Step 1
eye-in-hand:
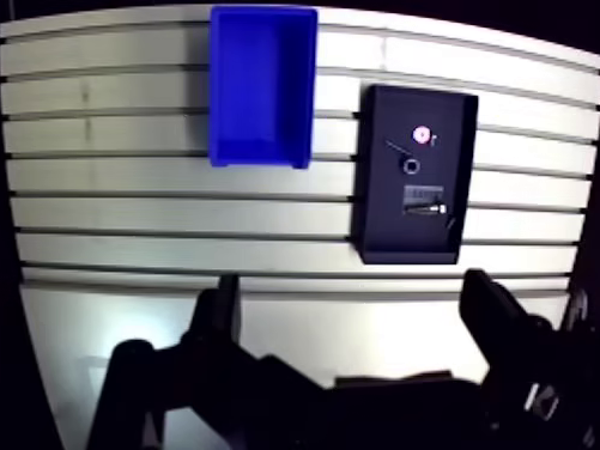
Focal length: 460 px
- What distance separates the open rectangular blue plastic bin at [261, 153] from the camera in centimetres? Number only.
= 49
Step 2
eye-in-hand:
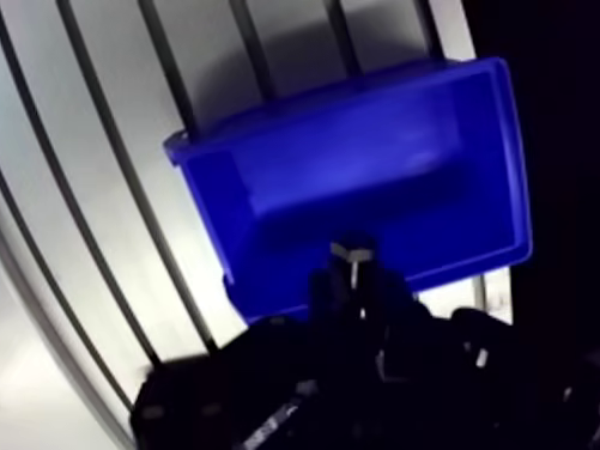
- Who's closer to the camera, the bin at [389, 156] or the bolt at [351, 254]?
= bolt
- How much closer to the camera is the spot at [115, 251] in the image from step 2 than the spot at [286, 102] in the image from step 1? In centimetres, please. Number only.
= 20
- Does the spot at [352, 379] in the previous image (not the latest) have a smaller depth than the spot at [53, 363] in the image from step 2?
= no
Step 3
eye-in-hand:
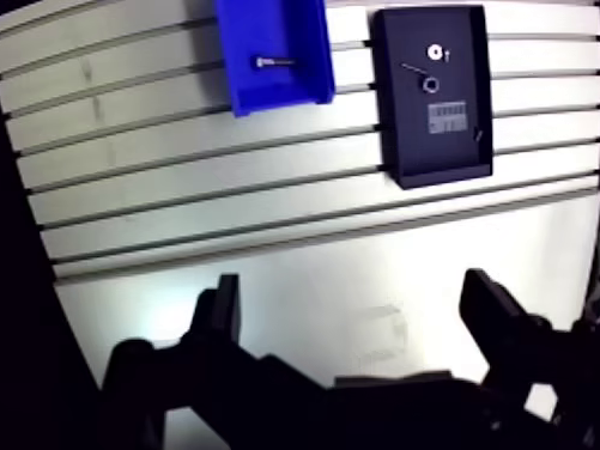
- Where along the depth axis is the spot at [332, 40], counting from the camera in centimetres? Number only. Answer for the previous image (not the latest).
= 24
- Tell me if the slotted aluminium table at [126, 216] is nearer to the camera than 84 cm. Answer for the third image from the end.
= yes
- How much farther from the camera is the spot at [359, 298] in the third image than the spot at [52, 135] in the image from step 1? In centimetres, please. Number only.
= 11
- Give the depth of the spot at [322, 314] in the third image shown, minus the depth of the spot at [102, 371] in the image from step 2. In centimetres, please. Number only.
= 26
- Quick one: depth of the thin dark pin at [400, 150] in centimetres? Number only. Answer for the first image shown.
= 52
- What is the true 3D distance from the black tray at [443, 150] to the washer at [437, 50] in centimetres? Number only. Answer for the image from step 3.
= 12
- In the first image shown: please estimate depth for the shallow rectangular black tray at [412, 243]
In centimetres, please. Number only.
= 56
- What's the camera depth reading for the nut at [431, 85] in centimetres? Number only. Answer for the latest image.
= 50
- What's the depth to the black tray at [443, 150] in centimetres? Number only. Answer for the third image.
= 54
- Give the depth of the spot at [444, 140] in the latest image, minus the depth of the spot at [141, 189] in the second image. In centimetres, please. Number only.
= 25
